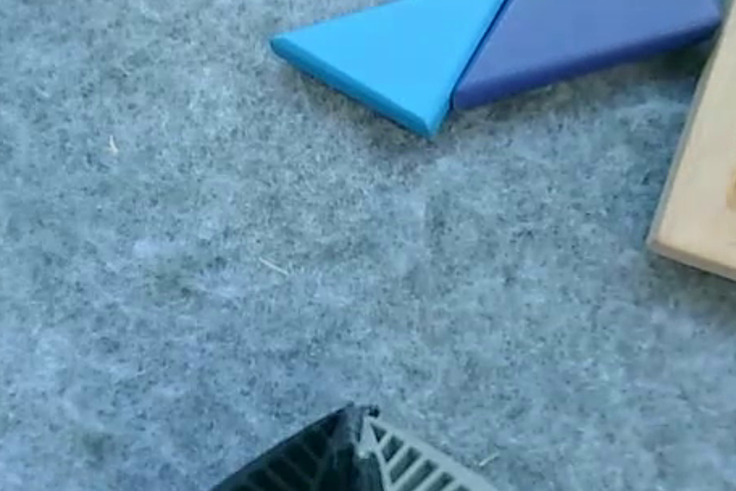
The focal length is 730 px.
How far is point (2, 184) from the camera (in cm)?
14.4
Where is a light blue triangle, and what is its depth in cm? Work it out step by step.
Pixel: (399, 49)
Edge pixels: (394, 2), (432, 133)
Size in the image = sqrt((432 - 394)^2 + (133 - 2)^2) = 136 px
True size: about 2.4 cm
Distance from the camera = focal length * true size / size in the image = 730 * 2.4 / 136 = 12.9 cm
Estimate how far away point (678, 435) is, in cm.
12.6
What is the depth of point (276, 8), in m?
0.139
